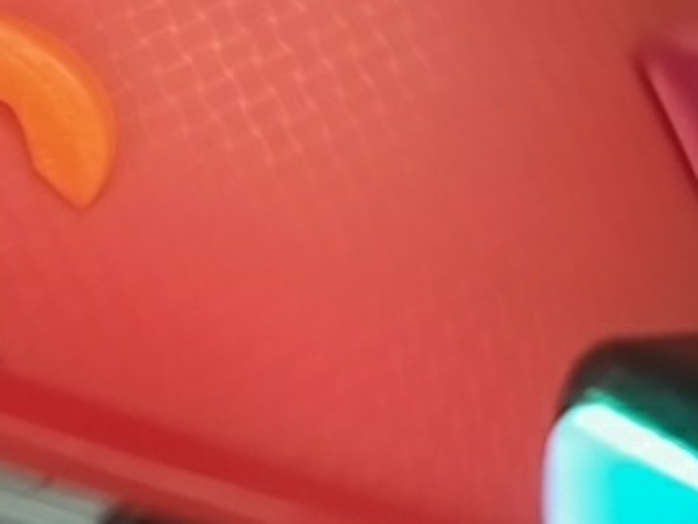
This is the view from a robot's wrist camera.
**Question:** Quick one: depth of the surface at (x=273, y=407) in cm? Digits only.
**Answer:** 21.5

**Question:** How far does the camera sit from the surface at (x=532, y=34) in cm? Digits only.
**Answer:** 22.7

**Question:** Let me know the depth of the surface at (x=101, y=183). (Unit: cm) Digits only.
**Answer:** 19.8

**Question:** Guess how far the surface at (x=42, y=137) is from the lens. (Unit: cm) Digits only.
**Answer:** 19.3

**Question:** i need the depth for the surface at (x=342, y=145)
(Unit: cm) Digits only.
**Answer:** 21.6

**Question:** What's the camera's distance to the surface at (x=524, y=453) in cm? Digits only.
**Answer:** 23.4

**Question:** depth of the surface at (x=170, y=11)
(Unit: cm) Digits only.
**Answer:** 20.2

**Question:** Tell me how far it is between the surface at (x=101, y=183) and the surface at (x=524, y=453). (Unit: cm) Digits only.
**Answer:** 13.1

